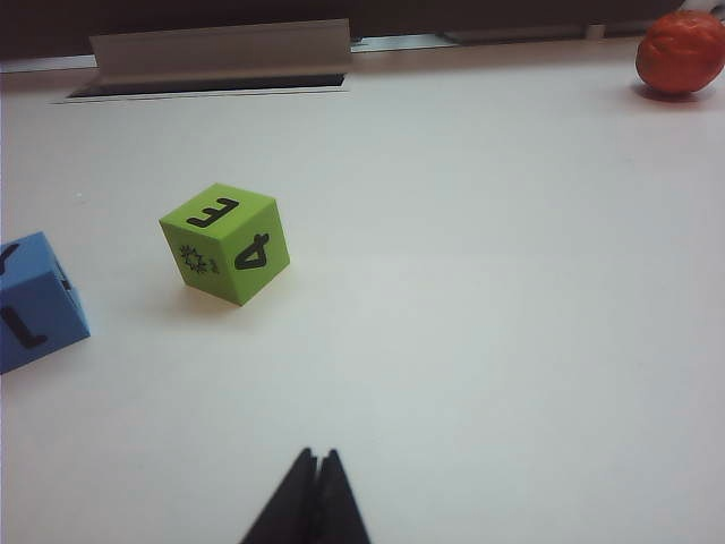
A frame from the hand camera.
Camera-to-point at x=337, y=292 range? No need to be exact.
Around 13 inches.
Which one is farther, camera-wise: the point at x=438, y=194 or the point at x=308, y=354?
The point at x=438, y=194.
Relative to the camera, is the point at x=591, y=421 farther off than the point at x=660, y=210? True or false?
False.
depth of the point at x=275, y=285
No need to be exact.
Around 13 inches.
